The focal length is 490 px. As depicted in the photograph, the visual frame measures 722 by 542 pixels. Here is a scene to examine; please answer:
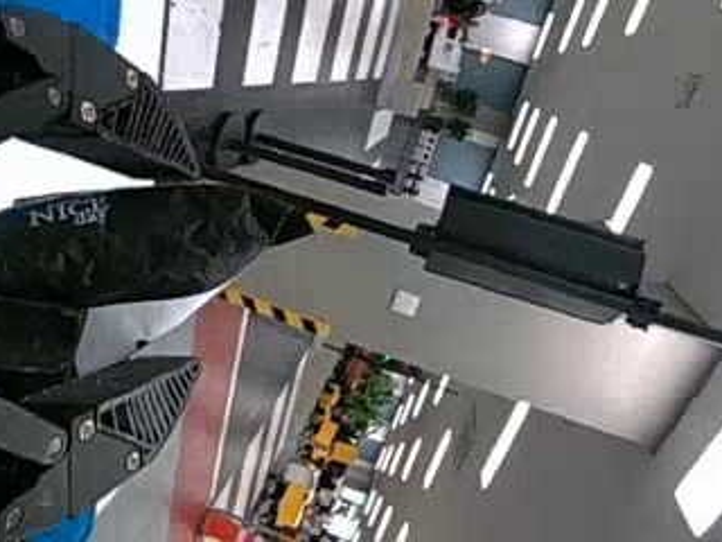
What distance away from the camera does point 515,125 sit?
377.92 inches

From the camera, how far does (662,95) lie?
13.678 feet

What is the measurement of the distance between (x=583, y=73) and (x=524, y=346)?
6.023 m

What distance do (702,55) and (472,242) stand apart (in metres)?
3.346

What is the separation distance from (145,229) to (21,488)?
10.7 centimetres

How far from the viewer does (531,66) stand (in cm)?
966.5

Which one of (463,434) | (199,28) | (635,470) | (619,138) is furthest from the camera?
(463,434)

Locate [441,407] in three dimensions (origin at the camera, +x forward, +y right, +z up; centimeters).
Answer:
(713.0, 116.8, -199.4)

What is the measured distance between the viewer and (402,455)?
825.2cm

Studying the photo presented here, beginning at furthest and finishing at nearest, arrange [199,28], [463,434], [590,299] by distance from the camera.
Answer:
[463,434], [199,28], [590,299]

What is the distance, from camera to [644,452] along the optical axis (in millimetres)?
2662

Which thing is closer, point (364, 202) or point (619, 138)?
point (364, 202)

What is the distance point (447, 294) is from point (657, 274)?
1593 mm

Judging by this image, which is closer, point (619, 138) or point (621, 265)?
point (621, 265)

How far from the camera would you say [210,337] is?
3.229 metres

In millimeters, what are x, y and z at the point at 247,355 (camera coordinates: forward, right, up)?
(4252, -991, -737)

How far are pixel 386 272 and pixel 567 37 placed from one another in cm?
764.0

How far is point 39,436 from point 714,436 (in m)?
2.737

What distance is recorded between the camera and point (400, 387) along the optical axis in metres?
8.782

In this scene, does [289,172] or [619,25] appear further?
[619,25]

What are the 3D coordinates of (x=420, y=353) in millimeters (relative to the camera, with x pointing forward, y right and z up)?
(2730, 333, -460)

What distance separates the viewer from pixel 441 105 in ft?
31.444

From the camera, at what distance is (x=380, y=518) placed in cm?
824.9
